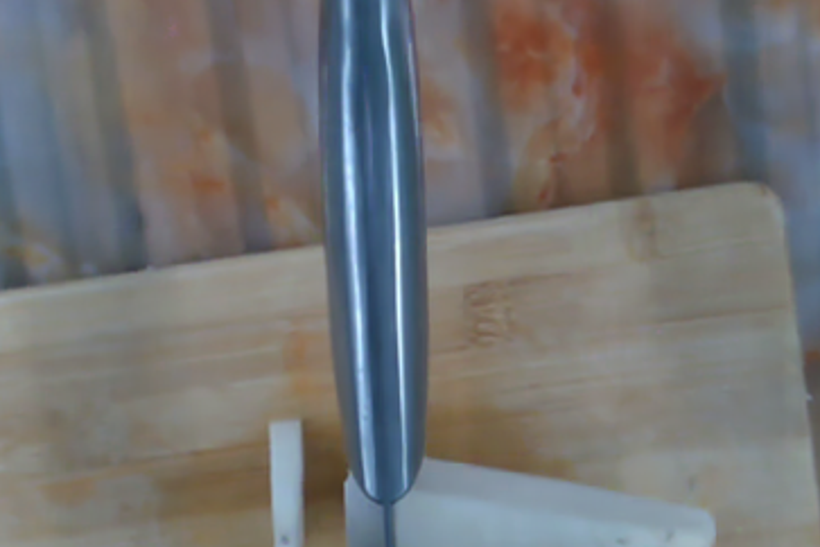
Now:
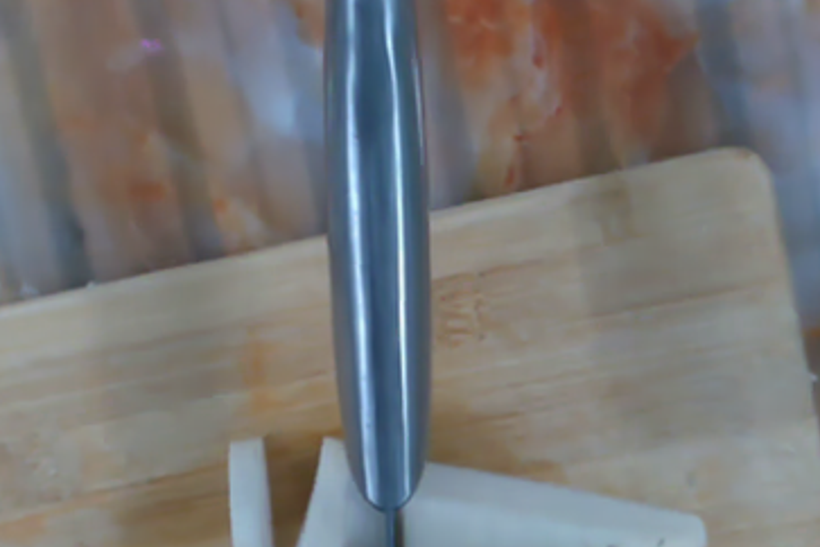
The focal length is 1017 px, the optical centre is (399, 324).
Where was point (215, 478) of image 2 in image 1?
[256, 454]
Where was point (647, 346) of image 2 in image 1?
[660, 359]
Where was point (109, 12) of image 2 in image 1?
[183, 17]
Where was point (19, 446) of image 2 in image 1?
[73, 413]
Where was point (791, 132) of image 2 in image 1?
[804, 172]
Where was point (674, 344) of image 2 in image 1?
[685, 359]
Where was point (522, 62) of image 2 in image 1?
[562, 90]
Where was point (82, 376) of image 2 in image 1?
[137, 352]
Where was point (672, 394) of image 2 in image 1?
[680, 404]
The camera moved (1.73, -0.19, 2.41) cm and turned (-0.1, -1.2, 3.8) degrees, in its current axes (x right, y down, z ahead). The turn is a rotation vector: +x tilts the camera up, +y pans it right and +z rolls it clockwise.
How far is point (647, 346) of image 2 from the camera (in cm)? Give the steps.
Match in image 1: (660, 359)
Lens distortion: small
Without the rotation = (660, 359) rotated by (0.1, 1.2, -3.8) degrees = (685, 339)
Disparity in x = 685 - 647 = 38 px
Pixels from centre = 685 - 399 = 286 px
Depth = (focal length * move right - pixels from centre * move ahead) / disparity = (1017 * 1.73 - 286 * 2.41) / 38 = (1759.41 - 689.26) / 38 = 1070.15 / 38 = 28.2 cm
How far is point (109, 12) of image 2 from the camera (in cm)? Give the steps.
Match in image 1: (183, 17)
Lens distortion: small
Without the rotation = (183, 17) rotated by (0.1, 1.2, -3.8) degrees = (185, 31)
Disparity in x = 185 - 109 = 76 px
Pixels from centre = 185 - 399 = -214 px
Depth = (focal length * move right - pixels from centre * move ahead) / disparity = (1017 * 1.73 - (-214) * 2.41) / 76 = (1759.41 - (-515.74)) / 76 = 2275.15 / 76 = 29.9 cm
